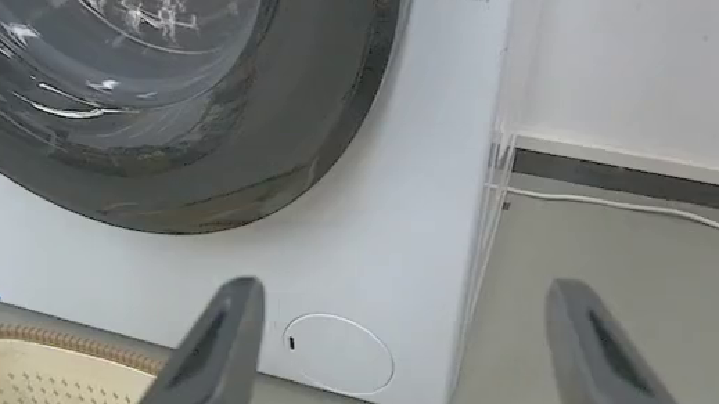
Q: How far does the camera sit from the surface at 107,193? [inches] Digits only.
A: 22.2
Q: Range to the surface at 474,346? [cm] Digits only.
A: 78.8
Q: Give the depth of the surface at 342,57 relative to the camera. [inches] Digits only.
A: 16.8
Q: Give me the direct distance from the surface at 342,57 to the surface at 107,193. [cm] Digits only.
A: 25.2
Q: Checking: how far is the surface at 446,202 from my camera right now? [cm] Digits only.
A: 51.3
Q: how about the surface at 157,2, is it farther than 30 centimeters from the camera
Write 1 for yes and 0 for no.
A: 1
